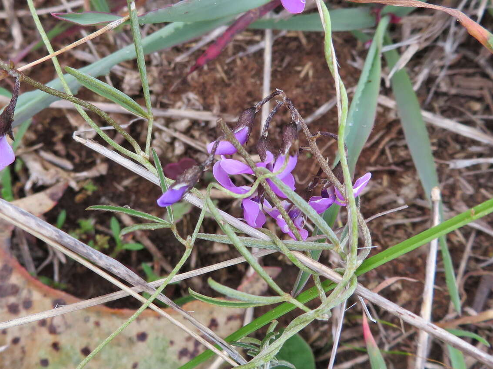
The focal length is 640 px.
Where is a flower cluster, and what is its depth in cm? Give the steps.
Pixel: (259, 196)
Edge pixels: (183, 171), (357, 196)
Size in the image = √((357 − 183)² + (196 − 171)²) = 176 px
Actual size ≈ 3.5 cm
Distance = focal length × actual size ÷ size in the image = 640 × 3.5 ÷ 176 = 12.7 cm
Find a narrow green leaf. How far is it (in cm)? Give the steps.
Pixel: (365, 98)
Edge pixels: (351, 173), (383, 16)
Size in the image = √((383 − 351)² + (173 − 16)²) = 160 px
Actual size ≈ 3.8 cm
Distance = focal length × actual size ÷ size in the image = 640 × 3.8 ÷ 160 = 15.2 cm
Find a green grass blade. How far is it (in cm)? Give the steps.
Pixel: (421, 157)
Edge pixels: (394, 50), (460, 311)
Size in the image = √((460 − 394)² + (311 − 50)²) = 269 px
Actual size ≈ 6.9 cm
Distance = focal length × actual size ÷ size in the image = 640 × 6.9 ÷ 269 = 16.4 cm
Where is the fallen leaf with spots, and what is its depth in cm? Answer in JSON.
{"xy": [67, 331], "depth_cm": 16.7}
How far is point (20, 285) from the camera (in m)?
0.171
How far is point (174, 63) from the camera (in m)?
0.186
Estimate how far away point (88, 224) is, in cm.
17.7
